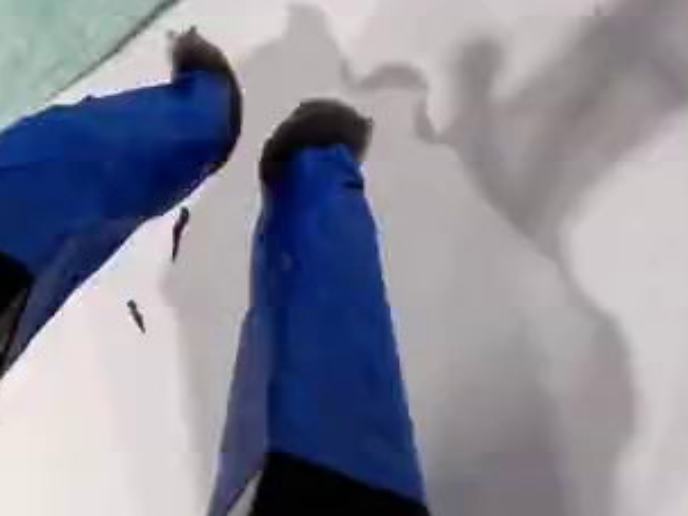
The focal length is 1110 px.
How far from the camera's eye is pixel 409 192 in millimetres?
189

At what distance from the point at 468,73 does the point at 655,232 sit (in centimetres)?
3.8

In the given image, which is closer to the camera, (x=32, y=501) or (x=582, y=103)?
(x=582, y=103)

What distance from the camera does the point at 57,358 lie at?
0.231 metres

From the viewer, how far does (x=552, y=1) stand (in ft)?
0.566

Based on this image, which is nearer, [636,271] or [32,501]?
[636,271]

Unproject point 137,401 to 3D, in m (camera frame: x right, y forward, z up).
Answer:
(-0.042, 0.224, -0.029)

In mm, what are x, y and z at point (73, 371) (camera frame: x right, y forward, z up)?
(-56, 230, -24)

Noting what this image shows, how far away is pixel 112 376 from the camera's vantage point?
225 mm

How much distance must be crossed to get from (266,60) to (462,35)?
3.7 cm

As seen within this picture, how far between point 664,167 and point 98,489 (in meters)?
0.133

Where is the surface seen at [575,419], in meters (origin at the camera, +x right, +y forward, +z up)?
(0.037, 0.183, -0.026)

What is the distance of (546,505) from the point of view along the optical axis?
0.188m

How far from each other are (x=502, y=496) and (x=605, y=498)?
0.056 ft

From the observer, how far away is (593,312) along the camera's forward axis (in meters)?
0.179

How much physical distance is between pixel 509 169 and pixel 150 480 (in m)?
0.100

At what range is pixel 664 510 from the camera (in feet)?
0.590

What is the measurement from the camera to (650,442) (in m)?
0.179

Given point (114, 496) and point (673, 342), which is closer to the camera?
point (673, 342)

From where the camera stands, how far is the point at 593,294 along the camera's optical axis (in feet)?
0.584

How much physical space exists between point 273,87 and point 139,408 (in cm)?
7.3
